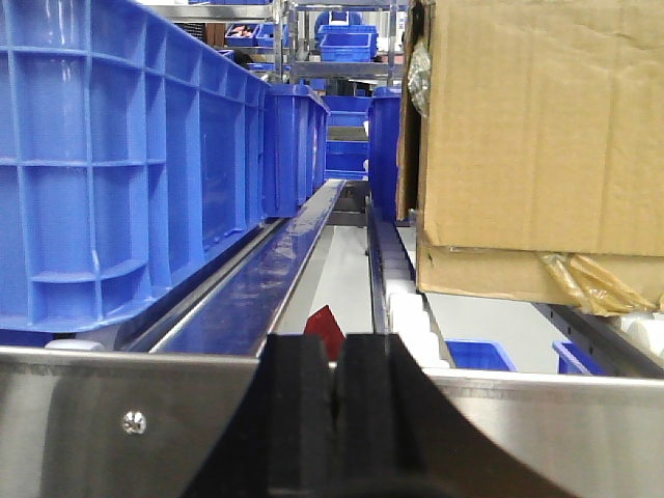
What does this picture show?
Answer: A low view along a metal conveyor-like frame shows blue plastic crates on the left, a brown cardboard box on the right, and more blue crates in the background.
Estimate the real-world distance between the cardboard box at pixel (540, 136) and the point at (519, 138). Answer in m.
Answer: 0.012
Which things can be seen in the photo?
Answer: Blue plastic crates, a cardboard box, metal rails, white rollers, a small red object, and a dark gripper
